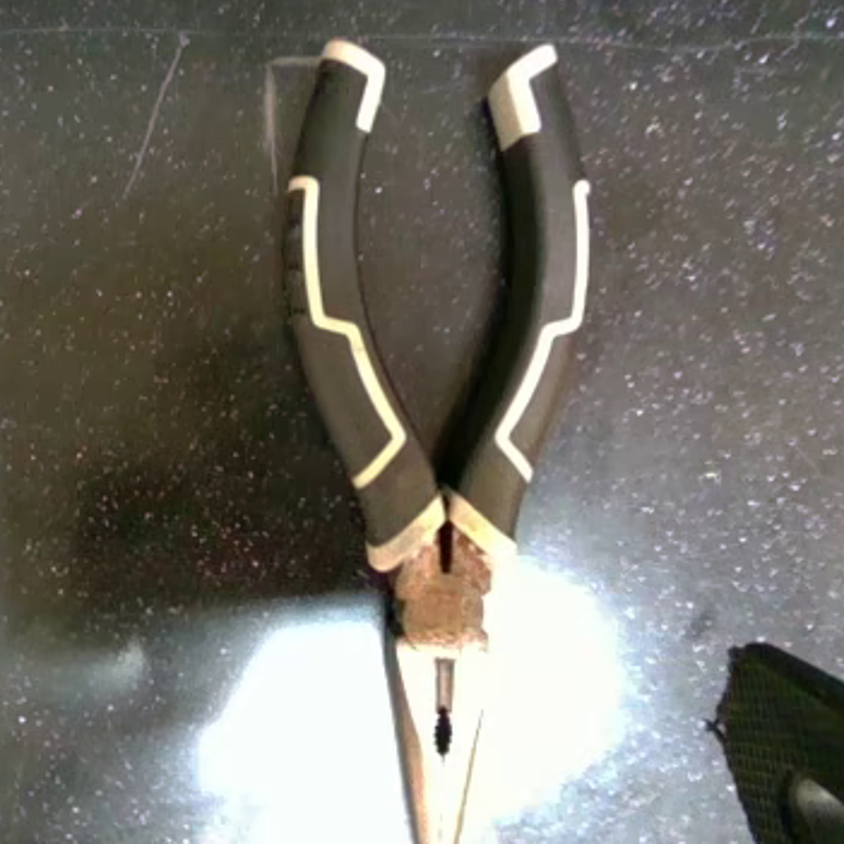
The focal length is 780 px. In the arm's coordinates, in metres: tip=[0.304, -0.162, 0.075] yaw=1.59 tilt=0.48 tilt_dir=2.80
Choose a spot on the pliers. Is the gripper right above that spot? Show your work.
Pliers: pixel (438, 530)
Spot straight below the gripper: (294, 587)
Error right in the picture ~ 0.026 m
Error up in the picture ~ 0.013 m
Picture right, in the arm's axes = (cos(yaw), sin(yaw)) = (cos(1.59), sin(1.59)) = (-0.019, 1.000)
Picture up, in the arm's axes = (-sin(yaw), cos(yaw)) = (-1.000, -0.019)
Move = error right * picture right + error up * picture up = 0.026 * (-0.019, 1.000) + 0.013 * (-1.000, -0.019) = (-0.013, 0.026) m
New position = tip + move = (0.304, -0.162) + (-0.013, 0.026) = (0.291, -0.136) m
Distance to move = sqrt((-0.013)**2 + 0.026**2) = 0.029 m
Lined up (within 0.02 m)? 0.029 >= 0.02, so no
